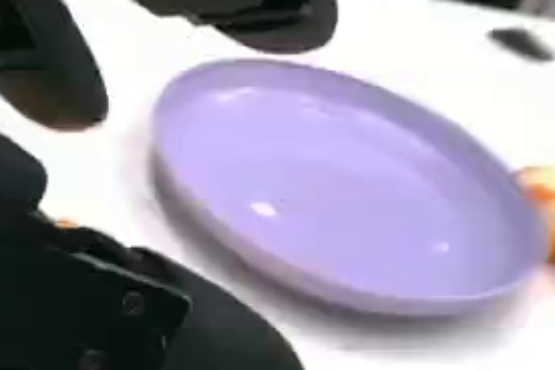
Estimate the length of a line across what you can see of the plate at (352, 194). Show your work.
Real size ≈ 19.4 cm
Edges: (155, 115), (536, 268)
Apparent size = √((536 − 155)² + (268 − 115)²) = 411 px
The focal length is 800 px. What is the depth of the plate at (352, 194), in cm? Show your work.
Depth = focal length × real size ÷ apparent size = 800 × 19.4 ÷ 411 = 37.8 cm
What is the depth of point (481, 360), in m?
0.336
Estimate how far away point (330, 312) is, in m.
0.340
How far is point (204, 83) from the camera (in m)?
0.440
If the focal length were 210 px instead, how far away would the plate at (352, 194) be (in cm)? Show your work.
Depth = focal length × real size ÷ apparent size = 210 × 19.4 ÷ 411 = 9.9 cm
